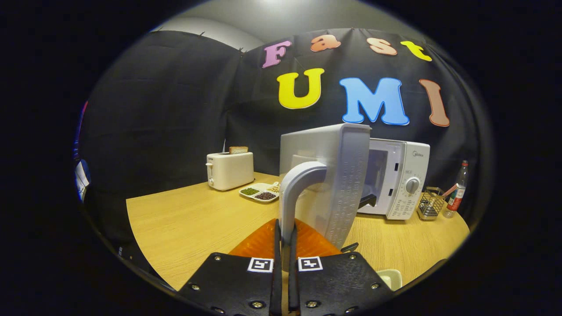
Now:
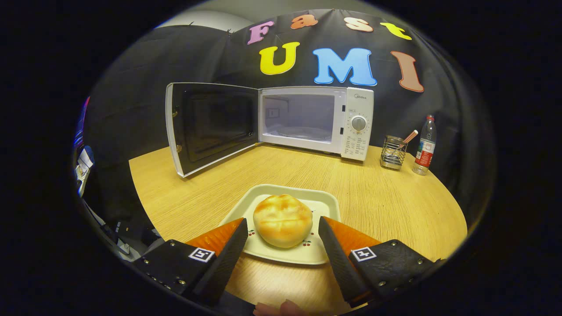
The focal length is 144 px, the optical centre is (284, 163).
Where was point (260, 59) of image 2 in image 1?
[278, 88]
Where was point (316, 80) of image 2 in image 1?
[344, 118]
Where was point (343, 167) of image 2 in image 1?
[390, 230]
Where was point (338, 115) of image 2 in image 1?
[389, 174]
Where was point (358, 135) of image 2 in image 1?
[409, 198]
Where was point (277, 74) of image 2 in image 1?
[299, 108]
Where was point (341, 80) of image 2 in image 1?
[373, 118]
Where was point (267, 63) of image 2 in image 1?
[287, 93]
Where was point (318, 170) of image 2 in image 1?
[370, 240]
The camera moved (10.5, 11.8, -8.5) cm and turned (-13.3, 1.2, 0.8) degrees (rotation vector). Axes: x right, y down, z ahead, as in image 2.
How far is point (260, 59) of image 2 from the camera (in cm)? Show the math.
In image 1: (278, 88)
Lens distortion: too large to triangulate
Depth by eye ≈ 71.9 cm
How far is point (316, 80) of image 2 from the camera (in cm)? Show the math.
In image 1: (344, 118)
Lens distortion: too large to triangulate
Depth by eye ≈ 63.2 cm
